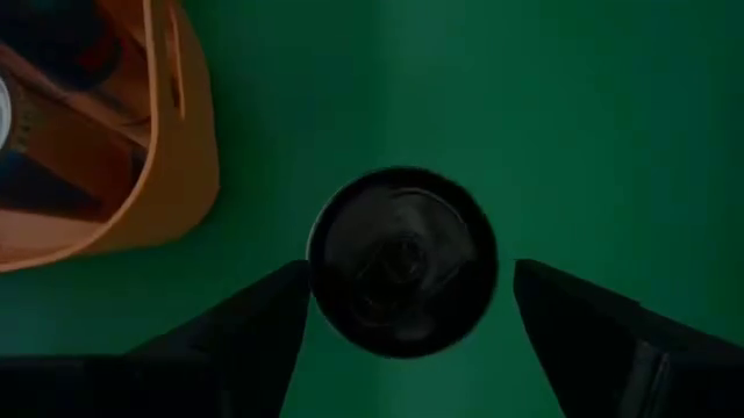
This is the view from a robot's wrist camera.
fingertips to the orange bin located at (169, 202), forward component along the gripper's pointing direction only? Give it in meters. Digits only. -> 0.070
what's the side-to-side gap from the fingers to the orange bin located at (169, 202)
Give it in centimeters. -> left by 10.7
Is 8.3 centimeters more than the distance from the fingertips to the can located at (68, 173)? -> No.
